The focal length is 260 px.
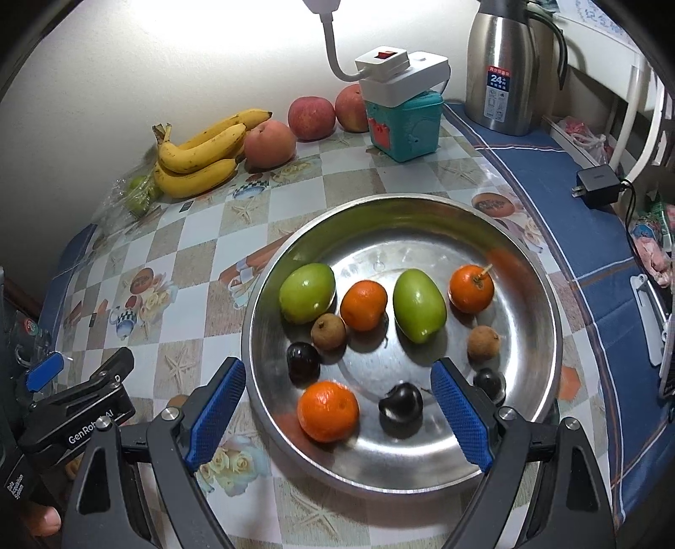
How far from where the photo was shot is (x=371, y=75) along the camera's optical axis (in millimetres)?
186

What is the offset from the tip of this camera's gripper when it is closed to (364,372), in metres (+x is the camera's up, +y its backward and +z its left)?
(-0.023, -0.053, -0.020)

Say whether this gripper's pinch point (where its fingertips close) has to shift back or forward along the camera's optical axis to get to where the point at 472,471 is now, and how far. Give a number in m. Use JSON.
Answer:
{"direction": "back", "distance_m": 0.019}

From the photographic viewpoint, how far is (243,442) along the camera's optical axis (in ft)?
0.56

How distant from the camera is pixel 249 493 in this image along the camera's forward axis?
14.7 centimetres

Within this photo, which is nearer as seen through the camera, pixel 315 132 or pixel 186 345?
pixel 186 345

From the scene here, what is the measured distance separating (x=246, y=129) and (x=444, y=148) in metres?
0.29

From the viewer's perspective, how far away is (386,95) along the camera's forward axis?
20.0 centimetres

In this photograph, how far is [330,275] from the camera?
0.656ft

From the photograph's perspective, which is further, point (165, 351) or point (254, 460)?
point (165, 351)

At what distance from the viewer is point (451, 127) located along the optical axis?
0.32 metres

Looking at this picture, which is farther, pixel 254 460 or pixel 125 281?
pixel 125 281

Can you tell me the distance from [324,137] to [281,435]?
0.39 m

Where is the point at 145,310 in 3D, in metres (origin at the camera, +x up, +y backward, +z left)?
(-0.025, -0.253, 0.232)

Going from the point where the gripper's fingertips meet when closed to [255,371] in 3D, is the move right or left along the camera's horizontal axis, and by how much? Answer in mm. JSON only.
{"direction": "left", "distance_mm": 56}

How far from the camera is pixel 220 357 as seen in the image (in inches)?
8.20

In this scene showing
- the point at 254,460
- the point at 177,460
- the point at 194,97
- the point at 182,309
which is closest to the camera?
the point at 177,460

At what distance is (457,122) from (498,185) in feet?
0.57

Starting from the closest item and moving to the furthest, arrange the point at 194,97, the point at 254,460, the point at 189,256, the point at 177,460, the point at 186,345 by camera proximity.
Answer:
the point at 177,460, the point at 254,460, the point at 186,345, the point at 189,256, the point at 194,97

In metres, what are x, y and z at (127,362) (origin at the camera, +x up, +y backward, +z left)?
(-0.053, -0.141, 0.155)

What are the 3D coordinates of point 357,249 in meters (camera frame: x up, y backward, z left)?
(0.036, -0.230, -0.020)

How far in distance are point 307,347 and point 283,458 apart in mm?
88

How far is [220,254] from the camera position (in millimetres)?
266

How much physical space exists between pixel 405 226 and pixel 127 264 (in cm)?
39.6

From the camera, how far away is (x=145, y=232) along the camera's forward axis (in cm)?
32.9

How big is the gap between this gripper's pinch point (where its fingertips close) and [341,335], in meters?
0.05

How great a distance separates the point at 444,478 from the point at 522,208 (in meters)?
0.27
